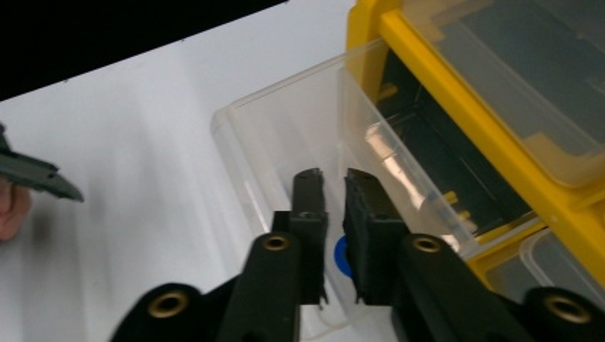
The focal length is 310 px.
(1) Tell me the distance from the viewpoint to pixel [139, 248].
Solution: It's about 23.9 cm away.
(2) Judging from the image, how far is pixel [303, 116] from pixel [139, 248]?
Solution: About 16.5 cm, straight-line.
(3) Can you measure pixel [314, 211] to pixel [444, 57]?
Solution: Close to 10.5 cm.
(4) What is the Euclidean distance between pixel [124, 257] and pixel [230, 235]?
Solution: Estimated: 8.3 cm.
